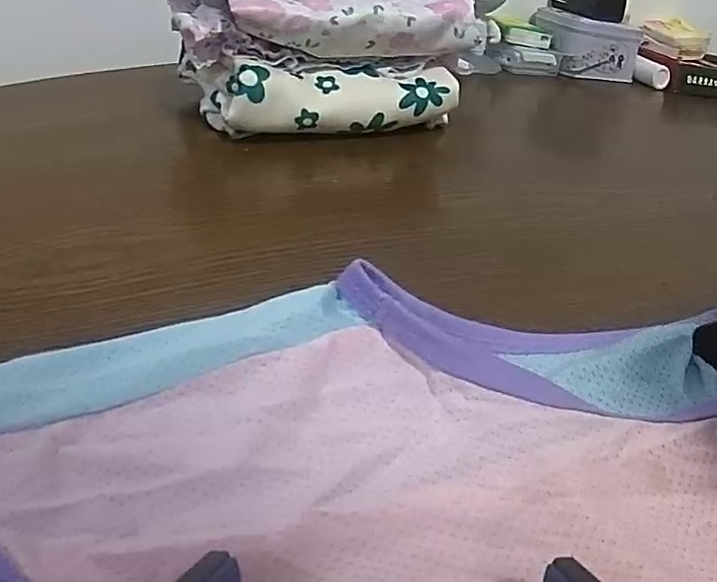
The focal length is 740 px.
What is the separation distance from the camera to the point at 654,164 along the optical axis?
19.17 inches

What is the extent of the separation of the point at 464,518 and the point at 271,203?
0.21 metres

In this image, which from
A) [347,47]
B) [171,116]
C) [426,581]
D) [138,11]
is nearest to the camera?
[426,581]

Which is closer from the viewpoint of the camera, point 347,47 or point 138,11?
point 347,47

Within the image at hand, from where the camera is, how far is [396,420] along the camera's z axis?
216 mm

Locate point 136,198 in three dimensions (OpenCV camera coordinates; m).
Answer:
(-0.109, -0.047, 0.348)

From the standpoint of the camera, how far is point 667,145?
535 millimetres

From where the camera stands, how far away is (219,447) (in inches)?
7.83

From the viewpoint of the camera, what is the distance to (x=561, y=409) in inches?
8.93

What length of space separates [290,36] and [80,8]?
26.9 centimetres

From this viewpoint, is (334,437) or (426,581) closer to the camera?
(426,581)

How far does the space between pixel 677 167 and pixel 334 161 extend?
10.02 inches

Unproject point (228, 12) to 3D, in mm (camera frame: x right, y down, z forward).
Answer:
(-76, -165, 402)

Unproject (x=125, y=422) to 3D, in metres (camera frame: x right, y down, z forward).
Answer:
(-0.069, 0.037, 0.205)

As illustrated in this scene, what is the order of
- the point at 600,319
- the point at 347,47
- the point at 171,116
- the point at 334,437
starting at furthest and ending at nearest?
the point at 171,116, the point at 347,47, the point at 600,319, the point at 334,437

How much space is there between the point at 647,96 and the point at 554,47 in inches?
4.18

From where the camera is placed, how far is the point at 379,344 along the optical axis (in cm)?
24.6

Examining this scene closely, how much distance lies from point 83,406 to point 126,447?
0.080ft

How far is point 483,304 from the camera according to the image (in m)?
0.29

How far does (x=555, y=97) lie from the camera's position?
0.61 metres

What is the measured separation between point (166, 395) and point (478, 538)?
102mm

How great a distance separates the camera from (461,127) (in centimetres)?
49.4

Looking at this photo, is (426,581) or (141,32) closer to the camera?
(426,581)
